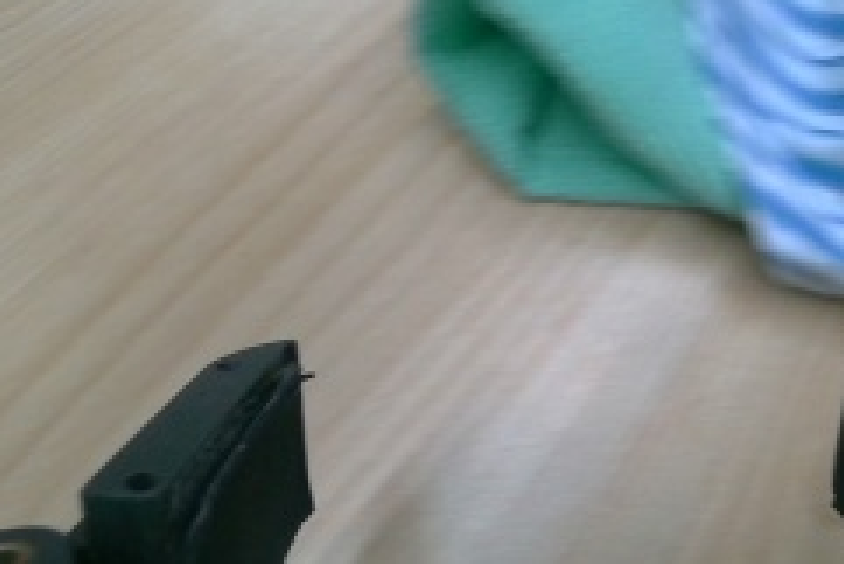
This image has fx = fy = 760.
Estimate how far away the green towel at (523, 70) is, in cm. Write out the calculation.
True span ≈ 5.5 cm
Endpoints: (429, 70), (698, 70)
Apparent span = 698 - 429 = 269 px
Distance = focal length · true span / apparent span = 760 · 5.5 / 269 = 15.5 cm
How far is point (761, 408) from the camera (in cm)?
13.7
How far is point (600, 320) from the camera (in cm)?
14.6
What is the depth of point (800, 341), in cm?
14.1
